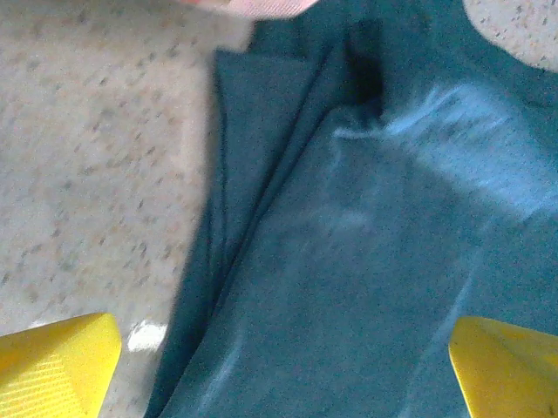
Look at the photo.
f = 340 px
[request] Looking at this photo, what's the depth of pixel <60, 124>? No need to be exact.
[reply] 12 cm.
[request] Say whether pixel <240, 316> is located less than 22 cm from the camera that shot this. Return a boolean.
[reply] True
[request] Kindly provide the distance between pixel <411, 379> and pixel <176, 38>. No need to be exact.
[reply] 19 cm.
